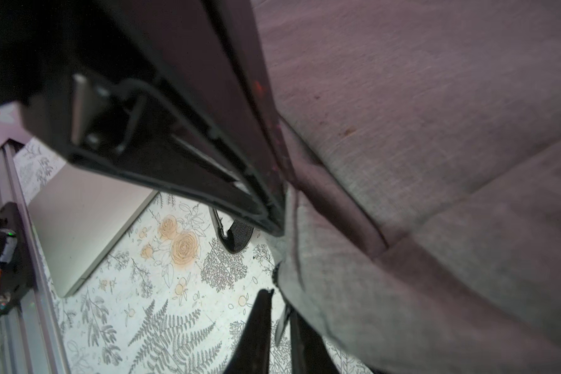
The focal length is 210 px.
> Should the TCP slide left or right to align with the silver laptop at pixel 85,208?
left
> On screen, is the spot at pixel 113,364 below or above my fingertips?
below
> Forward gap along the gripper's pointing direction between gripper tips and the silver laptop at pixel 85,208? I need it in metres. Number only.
0.210
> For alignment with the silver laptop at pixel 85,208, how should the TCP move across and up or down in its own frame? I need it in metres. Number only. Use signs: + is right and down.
[-0.301, 0.089]
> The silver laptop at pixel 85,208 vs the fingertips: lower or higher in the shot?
higher
